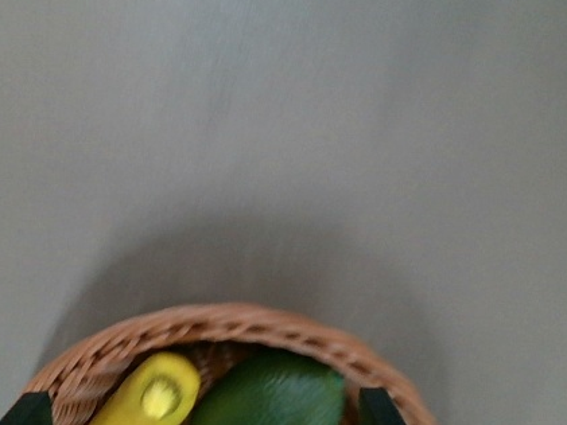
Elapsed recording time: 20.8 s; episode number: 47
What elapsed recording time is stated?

The stated elapsed recording time is 20.8 seconds.

I need the actual distance from the spot at [384, 398] to the spot at [255, 253], not the on-screen one. Give it in centimetres.

It's about 17.5 cm.

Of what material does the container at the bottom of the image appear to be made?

Wicker or a similar fibre

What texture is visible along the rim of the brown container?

A braided, woven texture

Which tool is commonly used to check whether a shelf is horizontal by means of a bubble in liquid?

A spirit level

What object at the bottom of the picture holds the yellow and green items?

A basket

